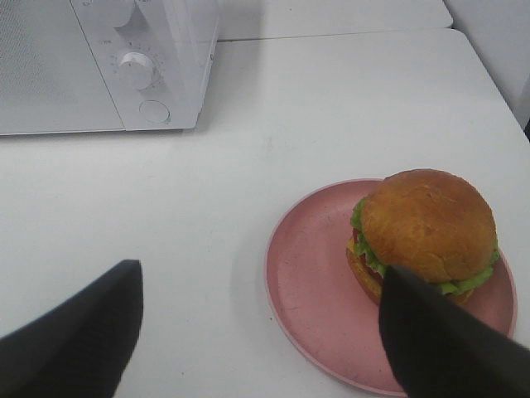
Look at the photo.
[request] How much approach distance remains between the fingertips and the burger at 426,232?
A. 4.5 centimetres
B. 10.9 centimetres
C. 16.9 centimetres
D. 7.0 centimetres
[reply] C.
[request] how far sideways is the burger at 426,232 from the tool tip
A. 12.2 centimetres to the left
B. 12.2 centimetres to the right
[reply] B.
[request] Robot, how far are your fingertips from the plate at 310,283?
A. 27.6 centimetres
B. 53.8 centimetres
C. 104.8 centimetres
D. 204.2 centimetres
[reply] A.
